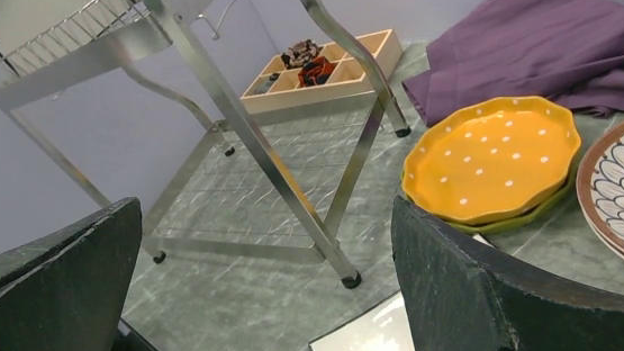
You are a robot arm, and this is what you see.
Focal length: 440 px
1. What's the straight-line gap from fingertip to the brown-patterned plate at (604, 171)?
The brown-patterned plate at (604, 171) sits 41.8 centimeters from the gripper's fingertips.
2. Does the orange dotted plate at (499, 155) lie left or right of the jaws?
Horizontally, the orange dotted plate at (499, 155) is offset from the gripper to the right.
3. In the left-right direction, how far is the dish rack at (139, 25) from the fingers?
The side-to-side move that centers the gripper on the dish rack at (139, 25) is 10.9 centimeters to the left.
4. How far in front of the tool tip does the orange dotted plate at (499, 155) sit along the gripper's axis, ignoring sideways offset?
Along where the gripper points, the separation between its tips and the orange dotted plate at (499, 155) is 24.4 centimeters.
